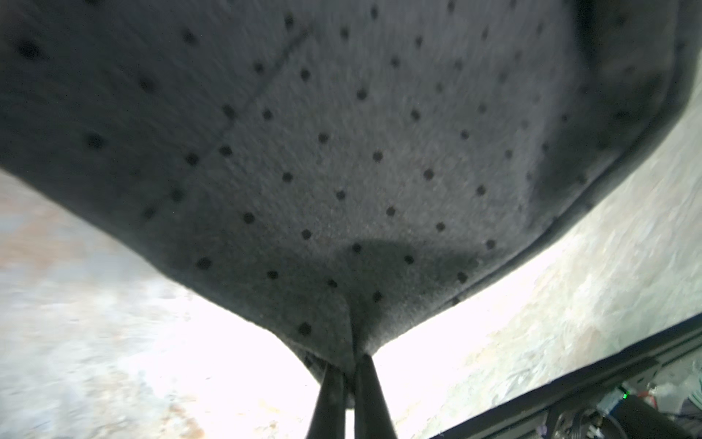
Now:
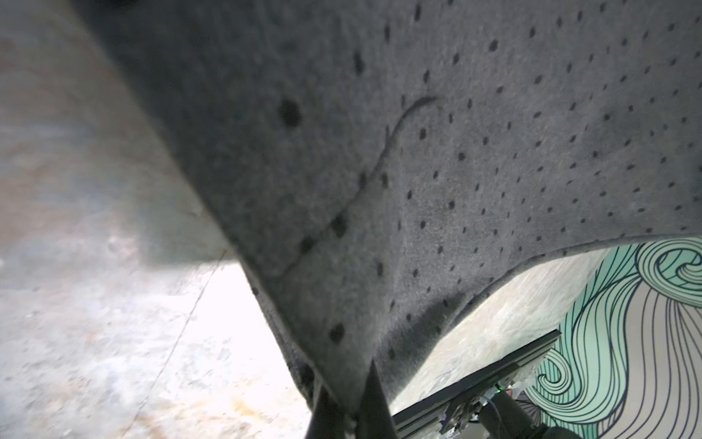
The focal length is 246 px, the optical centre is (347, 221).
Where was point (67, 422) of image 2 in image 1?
[120, 409]
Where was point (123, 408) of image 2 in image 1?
[158, 399]
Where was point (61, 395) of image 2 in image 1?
[109, 386]
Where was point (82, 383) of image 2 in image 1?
[121, 376]
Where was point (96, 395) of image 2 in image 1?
[134, 387]
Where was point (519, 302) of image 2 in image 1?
[615, 271]
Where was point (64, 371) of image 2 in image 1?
[105, 366]
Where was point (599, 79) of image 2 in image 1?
out of view
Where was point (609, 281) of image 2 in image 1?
out of view
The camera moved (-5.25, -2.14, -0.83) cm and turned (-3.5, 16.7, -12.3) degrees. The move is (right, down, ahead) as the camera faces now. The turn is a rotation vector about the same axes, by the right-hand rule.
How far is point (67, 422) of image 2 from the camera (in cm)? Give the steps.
Match in image 1: (120, 409)
Lens distortion: small, but non-square pixels can throw off triangulation
Depth ≈ 9.7 cm
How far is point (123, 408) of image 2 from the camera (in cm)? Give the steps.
Match in image 1: (158, 399)
Lens distortion: small, but non-square pixels can throw off triangulation
Depth ≈ 10.6 cm
